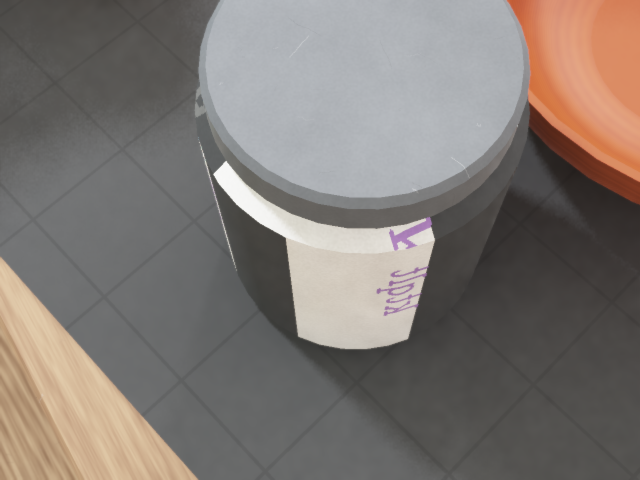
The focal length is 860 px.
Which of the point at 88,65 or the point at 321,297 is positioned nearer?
the point at 321,297

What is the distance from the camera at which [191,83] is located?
342 millimetres

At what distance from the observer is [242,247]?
25.2cm

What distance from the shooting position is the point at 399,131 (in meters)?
0.205

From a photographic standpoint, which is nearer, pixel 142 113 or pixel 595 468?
pixel 595 468

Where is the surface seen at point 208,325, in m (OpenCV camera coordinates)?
(-0.039, 0.030, 0.302)

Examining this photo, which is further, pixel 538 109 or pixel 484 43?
pixel 538 109

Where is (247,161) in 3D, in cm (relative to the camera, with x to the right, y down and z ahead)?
(-1.7, -1.8, 20.3)

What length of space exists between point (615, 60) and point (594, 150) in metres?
0.092

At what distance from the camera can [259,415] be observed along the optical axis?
0.290 m

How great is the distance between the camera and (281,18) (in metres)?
0.218

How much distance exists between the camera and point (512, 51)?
21.3 centimetres

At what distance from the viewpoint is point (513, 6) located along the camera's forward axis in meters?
0.334

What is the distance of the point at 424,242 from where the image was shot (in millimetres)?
215

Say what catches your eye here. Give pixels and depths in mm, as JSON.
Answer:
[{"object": "jar", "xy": [360, 154], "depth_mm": 203}]

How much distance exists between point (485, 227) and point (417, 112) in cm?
4.8

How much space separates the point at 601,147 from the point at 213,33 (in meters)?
0.163
